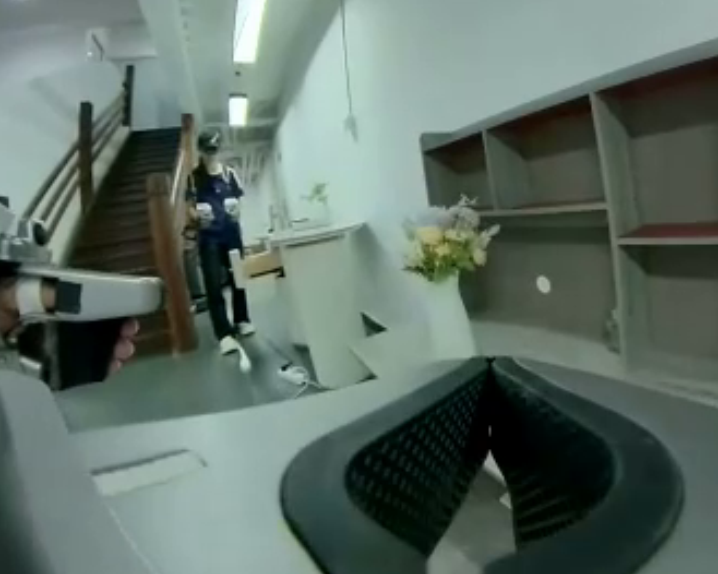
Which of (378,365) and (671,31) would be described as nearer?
(671,31)

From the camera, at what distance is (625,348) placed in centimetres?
48.4

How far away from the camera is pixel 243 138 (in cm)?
433.0

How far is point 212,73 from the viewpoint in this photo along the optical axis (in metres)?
3.424

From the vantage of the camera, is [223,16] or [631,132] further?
[223,16]

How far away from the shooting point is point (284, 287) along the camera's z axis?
7.342 ft

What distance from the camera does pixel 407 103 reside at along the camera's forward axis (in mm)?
1201

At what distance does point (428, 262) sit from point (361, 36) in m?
1.536

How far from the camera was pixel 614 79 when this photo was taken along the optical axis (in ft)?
1.104

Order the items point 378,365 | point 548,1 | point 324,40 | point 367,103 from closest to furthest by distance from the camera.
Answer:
point 548,1 → point 378,365 → point 367,103 → point 324,40

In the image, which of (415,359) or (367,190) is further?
(367,190)

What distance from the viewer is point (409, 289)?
160.8cm

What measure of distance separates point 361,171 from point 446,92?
92.4 cm

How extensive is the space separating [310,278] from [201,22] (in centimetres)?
260.4

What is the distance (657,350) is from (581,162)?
449 mm

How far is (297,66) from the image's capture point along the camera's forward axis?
2.961m

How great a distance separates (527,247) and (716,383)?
562mm

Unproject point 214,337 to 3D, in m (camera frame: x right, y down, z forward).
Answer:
(-1.177, 0.428, 2.879)

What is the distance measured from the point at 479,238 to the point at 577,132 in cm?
33.0

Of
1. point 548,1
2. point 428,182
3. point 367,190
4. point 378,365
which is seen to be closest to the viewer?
point 548,1

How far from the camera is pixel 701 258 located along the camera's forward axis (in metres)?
0.375

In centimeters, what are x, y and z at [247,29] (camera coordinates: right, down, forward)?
(-97.7, -177.9, 207.1)

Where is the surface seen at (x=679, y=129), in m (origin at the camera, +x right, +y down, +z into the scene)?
(0.532, -0.248, 0.333)
